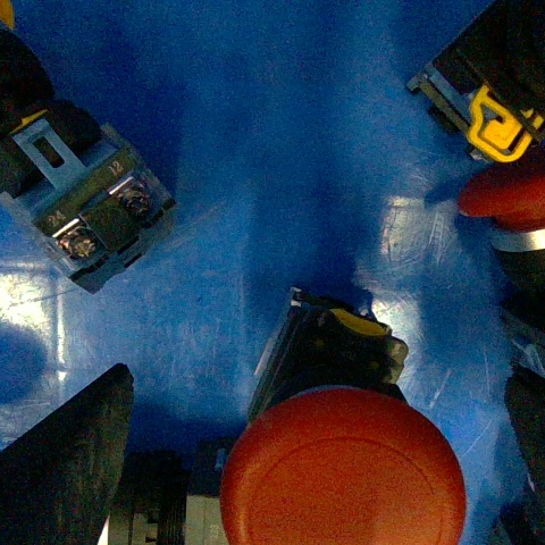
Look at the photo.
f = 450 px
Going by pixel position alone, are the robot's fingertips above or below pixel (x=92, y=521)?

above

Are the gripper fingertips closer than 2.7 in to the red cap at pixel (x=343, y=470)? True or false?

true

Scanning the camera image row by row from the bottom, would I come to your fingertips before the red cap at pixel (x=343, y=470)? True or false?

false

